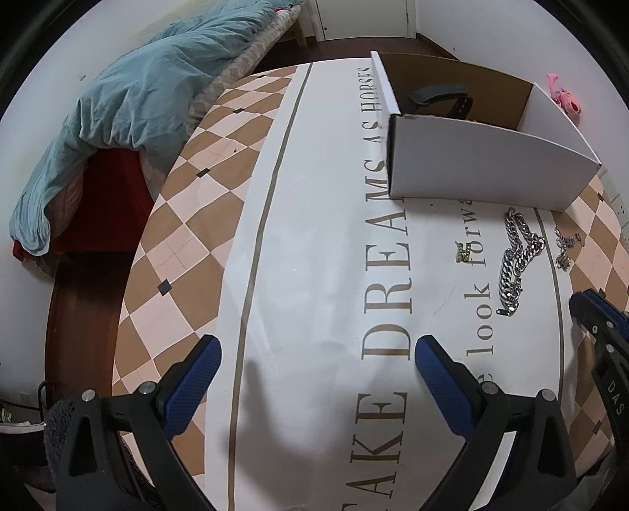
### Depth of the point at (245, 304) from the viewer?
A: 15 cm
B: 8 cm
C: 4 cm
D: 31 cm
A

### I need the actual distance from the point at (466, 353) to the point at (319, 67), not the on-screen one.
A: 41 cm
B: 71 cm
A

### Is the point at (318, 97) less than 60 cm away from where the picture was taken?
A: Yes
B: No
A

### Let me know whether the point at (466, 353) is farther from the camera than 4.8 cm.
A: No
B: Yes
B

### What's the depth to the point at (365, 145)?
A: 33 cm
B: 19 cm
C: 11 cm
B

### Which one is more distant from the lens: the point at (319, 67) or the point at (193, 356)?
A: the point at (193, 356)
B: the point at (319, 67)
B

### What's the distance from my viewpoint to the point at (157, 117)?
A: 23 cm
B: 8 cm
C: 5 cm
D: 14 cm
A

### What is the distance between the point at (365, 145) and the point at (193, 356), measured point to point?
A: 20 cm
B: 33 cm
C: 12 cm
A

